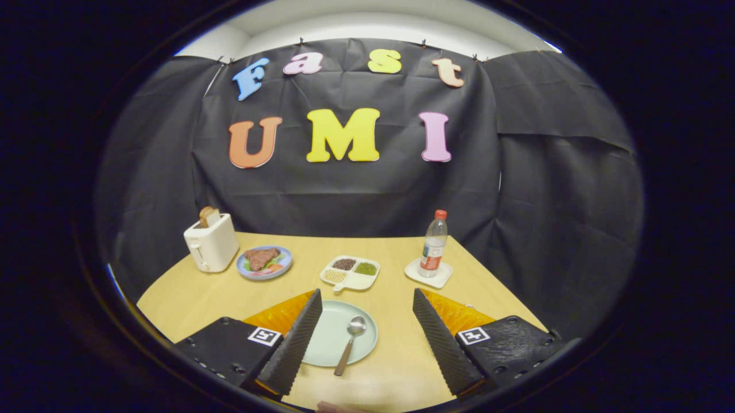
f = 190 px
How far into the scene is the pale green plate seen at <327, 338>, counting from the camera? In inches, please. roughly 10.4 inches
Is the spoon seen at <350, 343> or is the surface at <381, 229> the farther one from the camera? the surface at <381, 229>
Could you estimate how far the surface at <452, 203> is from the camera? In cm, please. roughly 96.3 centimetres
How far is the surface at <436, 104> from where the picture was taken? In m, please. roughly 0.817 metres
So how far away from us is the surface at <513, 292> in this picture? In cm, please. roughly 74.8 centimetres
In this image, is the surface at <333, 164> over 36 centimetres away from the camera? yes
